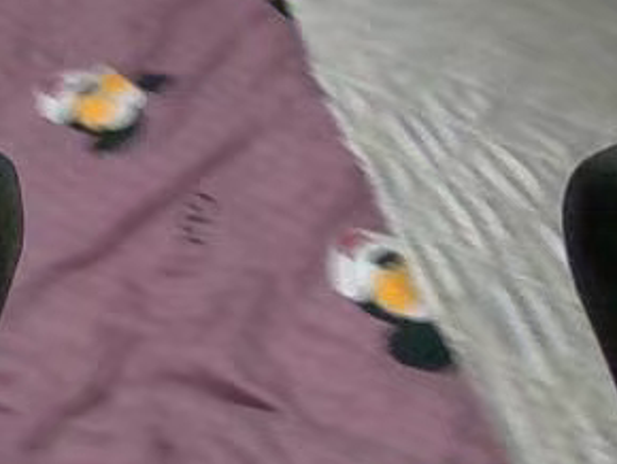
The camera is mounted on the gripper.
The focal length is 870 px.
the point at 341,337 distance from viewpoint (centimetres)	59
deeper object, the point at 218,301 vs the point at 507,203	point at 507,203
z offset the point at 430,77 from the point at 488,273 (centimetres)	23
